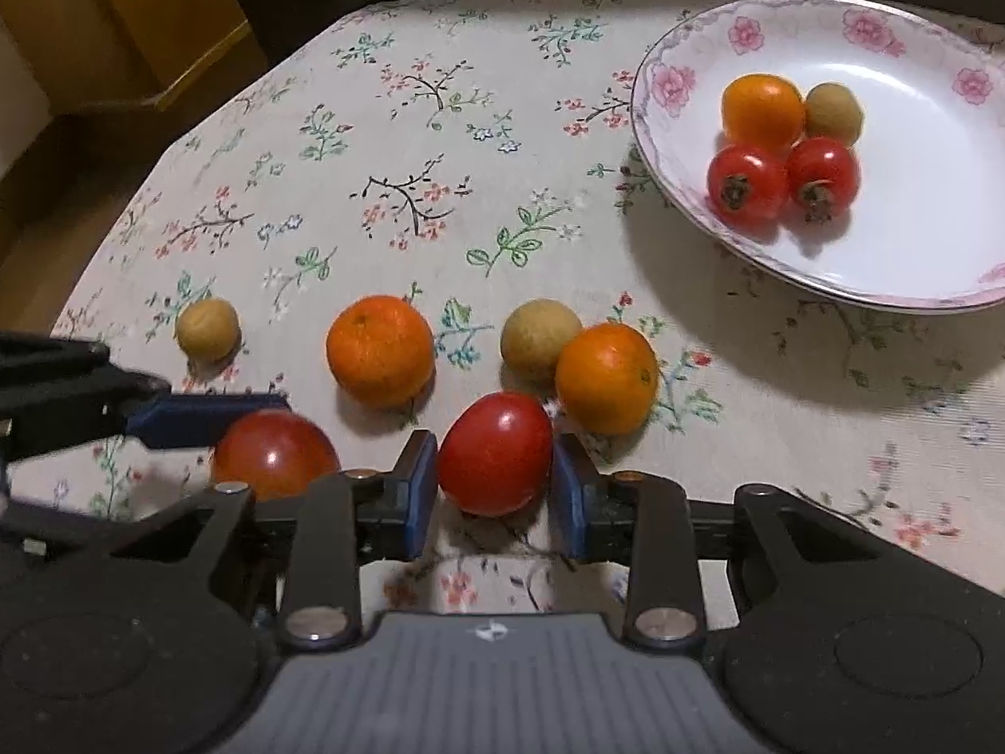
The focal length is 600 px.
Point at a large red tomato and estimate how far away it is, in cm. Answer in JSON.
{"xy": [495, 454], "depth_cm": 13.1}
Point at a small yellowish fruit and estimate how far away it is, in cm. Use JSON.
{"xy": [540, 328], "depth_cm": 17.6}
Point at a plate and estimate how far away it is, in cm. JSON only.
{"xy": [961, 213], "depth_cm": 16.9}
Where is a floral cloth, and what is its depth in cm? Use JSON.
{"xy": [446, 156], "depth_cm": 26.5}
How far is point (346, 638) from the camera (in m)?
0.055
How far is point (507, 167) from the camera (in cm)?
25.0
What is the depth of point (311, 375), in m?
0.213
